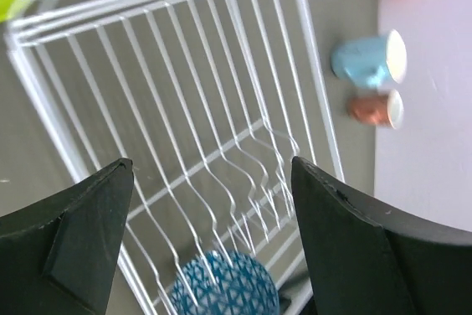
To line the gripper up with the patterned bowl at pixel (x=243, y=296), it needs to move 4.0 cm to the right.
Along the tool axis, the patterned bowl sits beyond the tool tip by 0.8 cm.
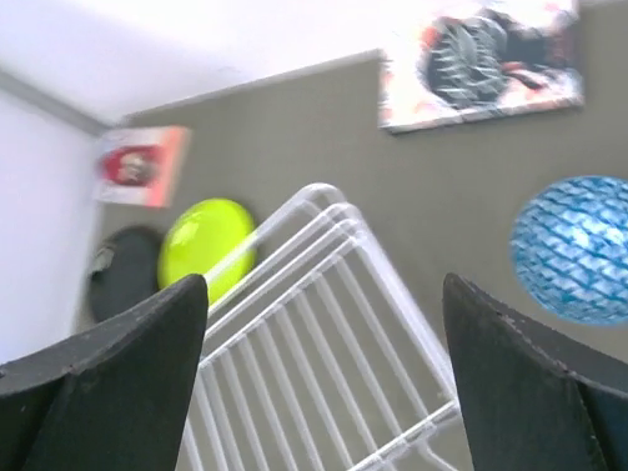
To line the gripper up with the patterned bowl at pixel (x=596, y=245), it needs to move 19.0 cm to the right.
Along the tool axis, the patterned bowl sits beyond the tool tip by 12.8 cm.
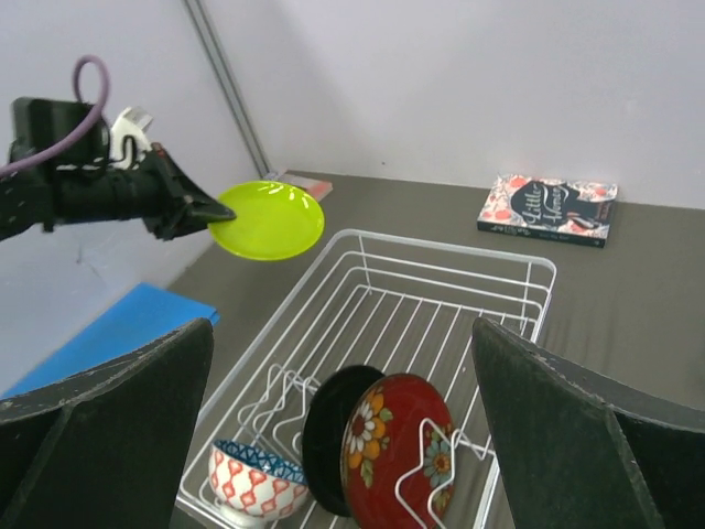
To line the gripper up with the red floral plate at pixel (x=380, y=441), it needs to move 3.1 cm to the right.
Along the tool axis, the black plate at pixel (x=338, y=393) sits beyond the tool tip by 10.5 cm.
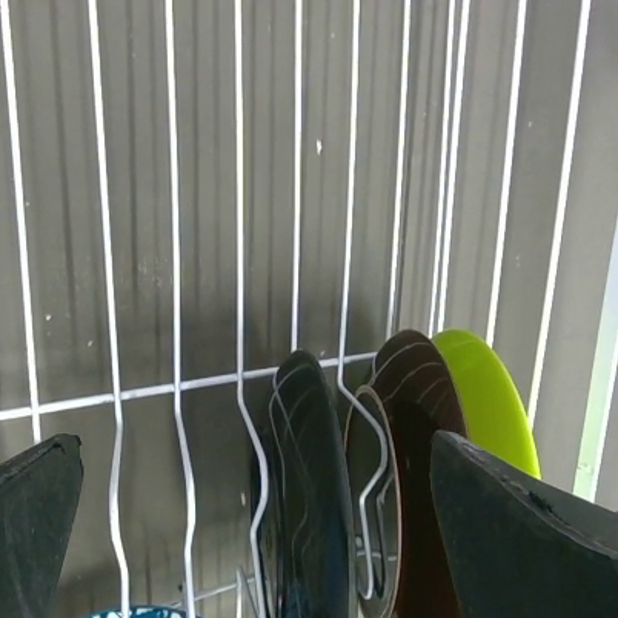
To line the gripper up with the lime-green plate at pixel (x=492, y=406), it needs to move 9.7 cm to the right.
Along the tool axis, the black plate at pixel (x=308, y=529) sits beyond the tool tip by 0.9 cm.
